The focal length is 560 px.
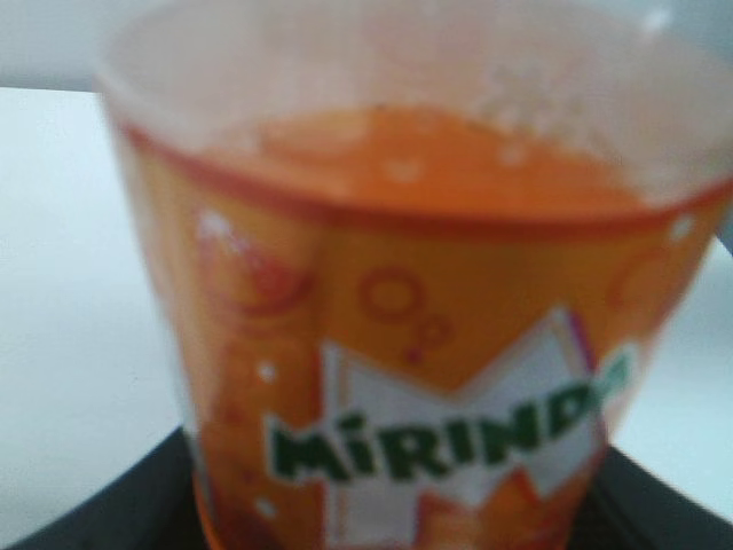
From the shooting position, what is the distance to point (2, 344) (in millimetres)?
173

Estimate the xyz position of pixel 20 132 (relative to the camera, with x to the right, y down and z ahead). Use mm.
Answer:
(-170, -61, 278)

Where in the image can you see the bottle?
[400,285]

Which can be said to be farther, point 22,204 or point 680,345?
point 22,204

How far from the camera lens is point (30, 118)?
29.0cm

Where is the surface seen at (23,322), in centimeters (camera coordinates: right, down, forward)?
(-10.9, 2.1, 18.1)

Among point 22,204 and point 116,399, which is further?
point 22,204

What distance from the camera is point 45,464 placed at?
0.471 feet

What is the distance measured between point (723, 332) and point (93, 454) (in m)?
0.199

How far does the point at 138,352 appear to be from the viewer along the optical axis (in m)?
0.175

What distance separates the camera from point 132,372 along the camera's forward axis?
0.553 feet

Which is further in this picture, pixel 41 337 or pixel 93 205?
pixel 93 205

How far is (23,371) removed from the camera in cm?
16.6

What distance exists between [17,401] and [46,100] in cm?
21.0

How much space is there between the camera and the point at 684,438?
15.9cm

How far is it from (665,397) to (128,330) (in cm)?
16.8

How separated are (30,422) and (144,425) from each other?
0.030 metres

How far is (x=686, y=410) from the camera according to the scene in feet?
0.548
